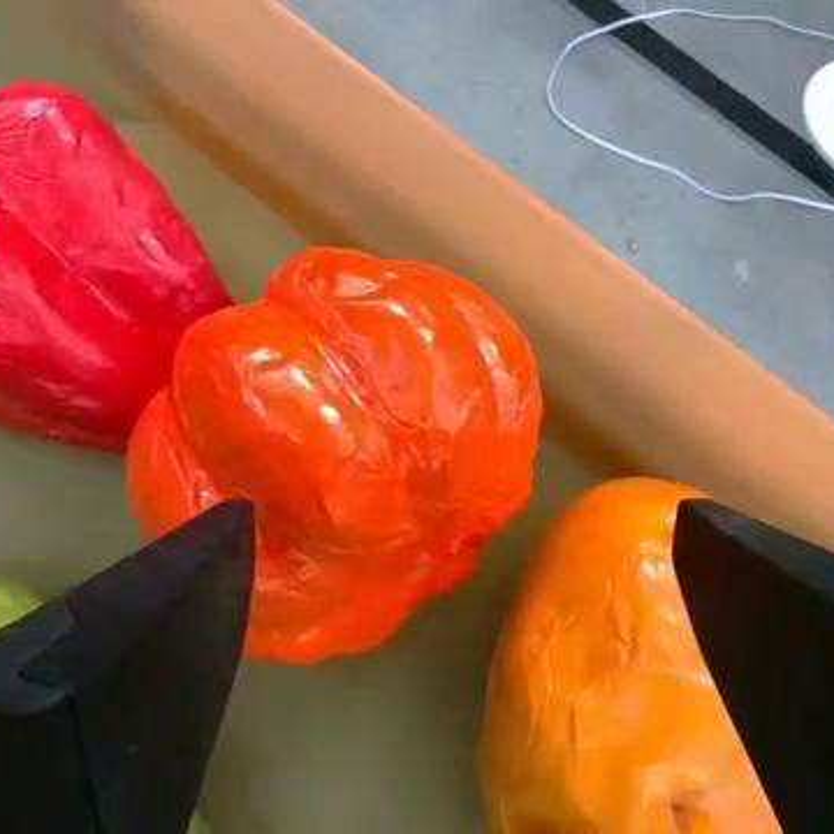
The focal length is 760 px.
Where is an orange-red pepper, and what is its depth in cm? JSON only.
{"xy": [348, 441], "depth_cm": 11.6}
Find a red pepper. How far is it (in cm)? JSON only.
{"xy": [1, 255], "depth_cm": 13.2}
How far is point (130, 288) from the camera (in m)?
0.142
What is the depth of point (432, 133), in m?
0.156
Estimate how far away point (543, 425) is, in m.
0.198
